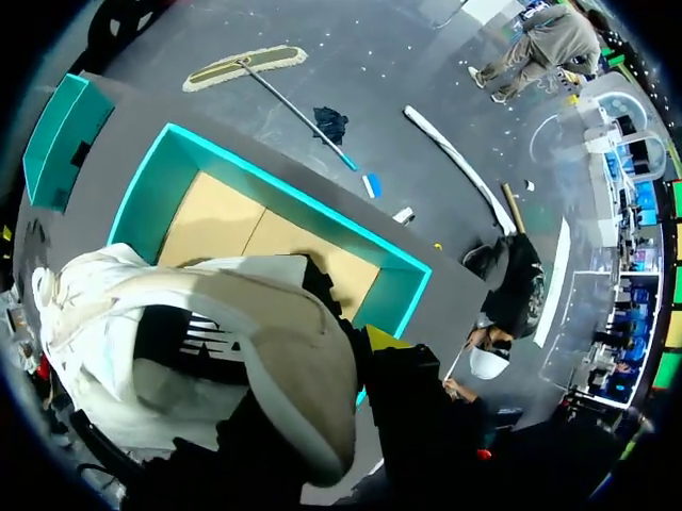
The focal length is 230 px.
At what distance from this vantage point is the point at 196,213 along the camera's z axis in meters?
0.308

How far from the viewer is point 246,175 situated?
22.3 centimetres

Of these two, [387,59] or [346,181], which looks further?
[387,59]

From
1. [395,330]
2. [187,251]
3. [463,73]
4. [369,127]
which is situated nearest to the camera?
[395,330]

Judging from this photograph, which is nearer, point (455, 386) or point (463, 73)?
point (455, 386)

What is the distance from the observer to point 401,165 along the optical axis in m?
1.273

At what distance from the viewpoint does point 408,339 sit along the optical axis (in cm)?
39.8

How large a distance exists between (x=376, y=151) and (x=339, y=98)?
431 millimetres

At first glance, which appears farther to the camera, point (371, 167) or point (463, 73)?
point (463, 73)

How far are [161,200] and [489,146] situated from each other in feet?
6.754

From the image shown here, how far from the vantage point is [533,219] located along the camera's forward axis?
160.2cm

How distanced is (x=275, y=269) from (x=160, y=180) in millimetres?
255

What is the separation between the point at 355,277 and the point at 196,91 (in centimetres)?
159.6

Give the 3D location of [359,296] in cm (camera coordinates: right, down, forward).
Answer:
(2.3, 8.5, 36.7)

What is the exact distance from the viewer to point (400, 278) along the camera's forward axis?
0.296 m

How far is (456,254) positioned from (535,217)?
1199 mm

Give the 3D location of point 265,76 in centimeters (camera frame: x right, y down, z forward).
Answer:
(-51.8, -109.6, 109.5)

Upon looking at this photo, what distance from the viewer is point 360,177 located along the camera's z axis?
121.5cm

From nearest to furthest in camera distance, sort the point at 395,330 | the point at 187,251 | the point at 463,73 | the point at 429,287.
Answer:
the point at 395,330 < the point at 187,251 < the point at 429,287 < the point at 463,73

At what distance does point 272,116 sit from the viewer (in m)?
1.110

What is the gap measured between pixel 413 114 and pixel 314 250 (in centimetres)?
135.1

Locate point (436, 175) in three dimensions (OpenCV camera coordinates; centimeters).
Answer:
(58.4, -45.2, 132.9)

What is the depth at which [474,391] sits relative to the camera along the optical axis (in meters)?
1.434
